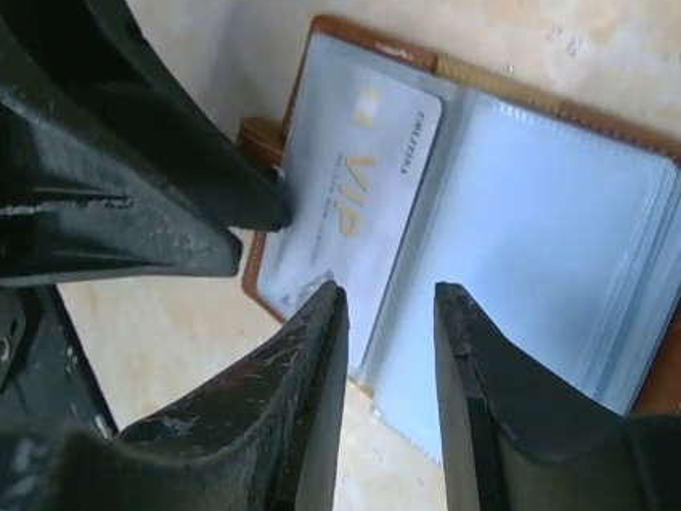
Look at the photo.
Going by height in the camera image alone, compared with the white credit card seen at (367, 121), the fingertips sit lower.
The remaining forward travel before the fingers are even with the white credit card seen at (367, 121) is 0.070 m.
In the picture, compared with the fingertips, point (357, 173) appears higher.
